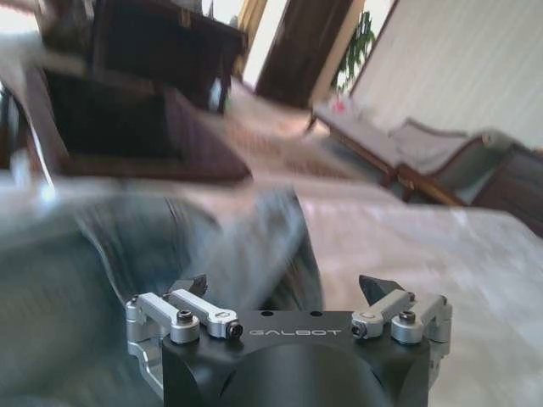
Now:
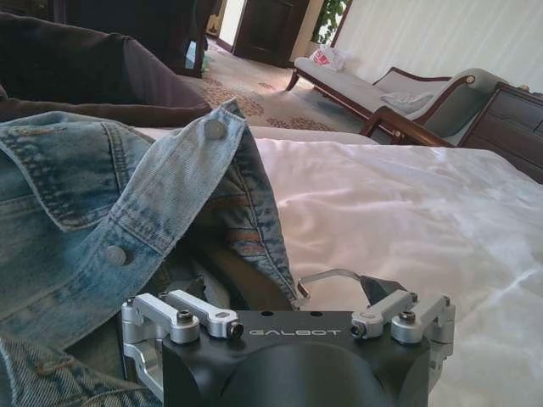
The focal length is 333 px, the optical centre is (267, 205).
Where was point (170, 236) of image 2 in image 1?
hidden
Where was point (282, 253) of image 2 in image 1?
hidden
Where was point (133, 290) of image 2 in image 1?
hidden
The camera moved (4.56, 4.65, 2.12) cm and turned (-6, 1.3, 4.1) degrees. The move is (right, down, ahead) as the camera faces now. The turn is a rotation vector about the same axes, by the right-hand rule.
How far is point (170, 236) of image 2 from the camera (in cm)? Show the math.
Same point in image 1: hidden, so can't triangulate
Depth: about 25.0 cm
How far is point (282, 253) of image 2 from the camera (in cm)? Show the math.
Same point in image 1: hidden, so can't triangulate
Depth: about 32.2 cm
